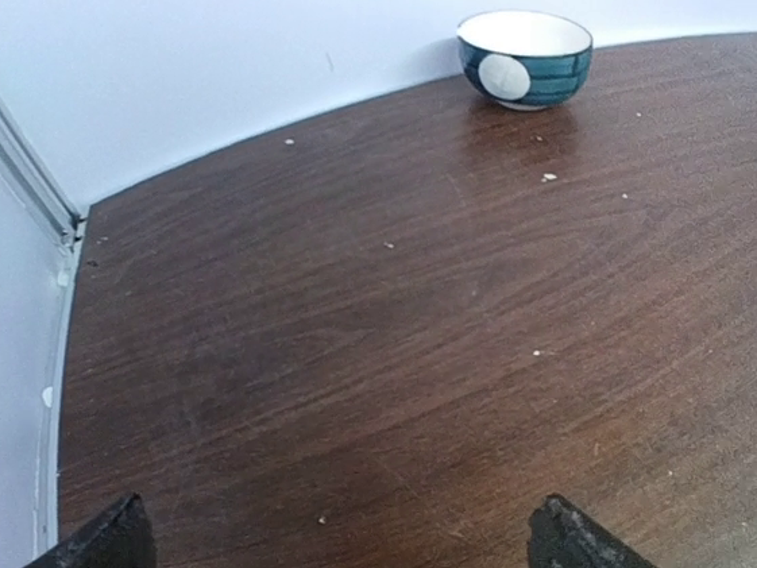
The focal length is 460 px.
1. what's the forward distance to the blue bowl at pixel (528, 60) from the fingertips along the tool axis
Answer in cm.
26.4 cm forward.
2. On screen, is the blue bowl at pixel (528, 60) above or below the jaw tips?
In the 2D image, the blue bowl at pixel (528, 60) is above the jaw tips.
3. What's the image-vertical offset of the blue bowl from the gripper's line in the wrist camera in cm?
A correction of 12.5 cm up.
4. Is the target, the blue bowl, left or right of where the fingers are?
Right, no doubt.
